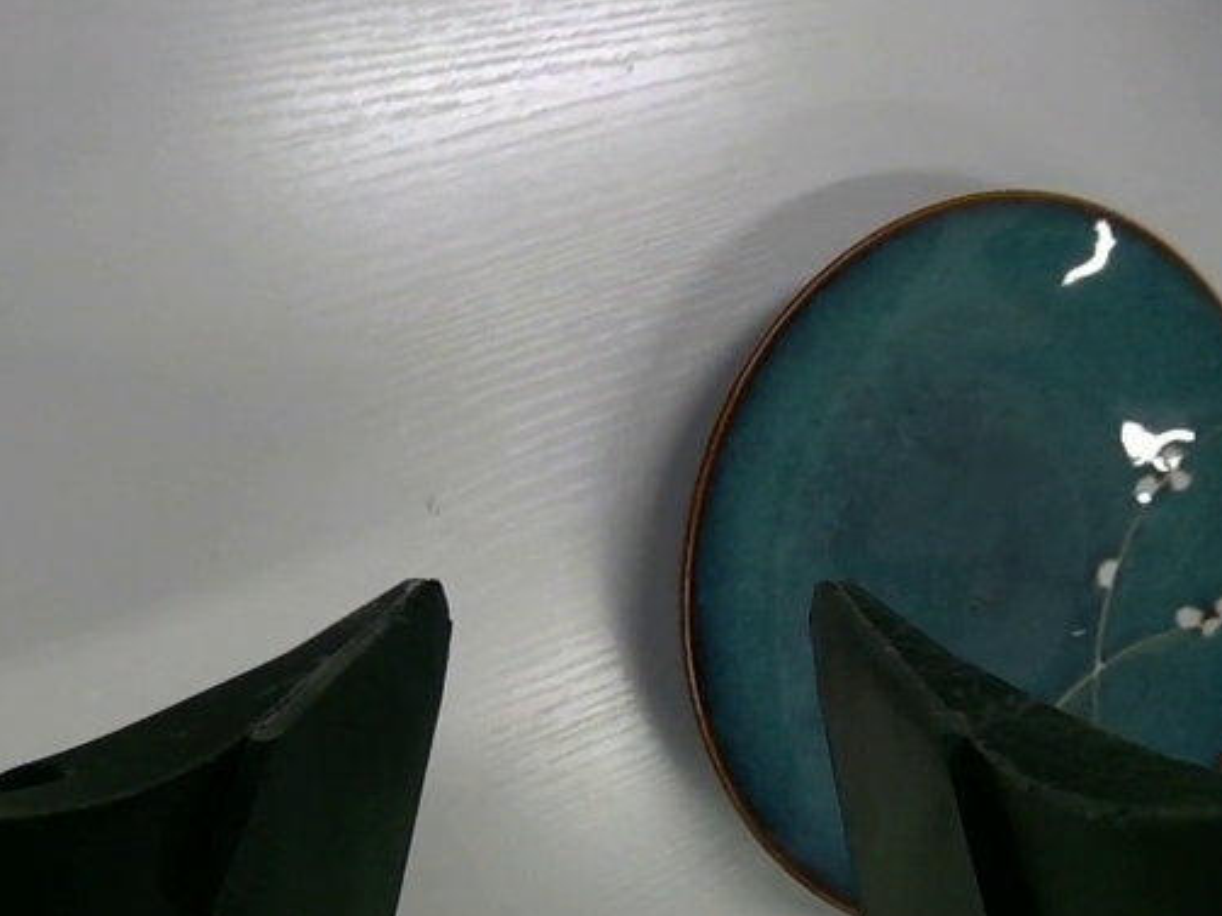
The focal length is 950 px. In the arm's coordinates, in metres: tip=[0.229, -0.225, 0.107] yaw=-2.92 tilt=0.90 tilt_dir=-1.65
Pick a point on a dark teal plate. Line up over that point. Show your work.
Dark teal plate: pixel (1004, 421)
Spot straight below the gripper: (504, 543)
Error right in the picture ≈ 0.151 m
Error up in the picture ≈ 0.030 m
Picture right, in the arm's axes = (cos(yaw), sin(yaw)) = (cos(-2.92), sin(-2.92)) = (-0.976, -0.220)
Picture up, in the arm's axes = (-sin(yaw), cos(yaw)) = (0.220, -0.976)
Move = error right × picture right + error up × picture up = 0.151 × (-0.976, -0.220) + 0.030 × (0.220, -0.976) = (-0.141, -0.062) m
Target = tip + move = (0.229, -0.225) + (-0.141, -0.062) = (0.088, -0.287) m
Length of the move = √((-0.141)² + (-0.062)²) = 0.154 m
Already lined up (within 0.02 m)? 0.154 ≥ 0.02, so no
